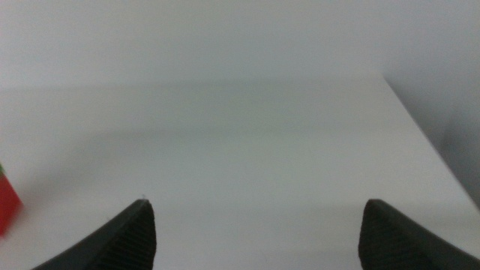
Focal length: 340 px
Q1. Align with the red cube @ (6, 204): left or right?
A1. Left

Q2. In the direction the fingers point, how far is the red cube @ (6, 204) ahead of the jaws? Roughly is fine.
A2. 0.20 meters

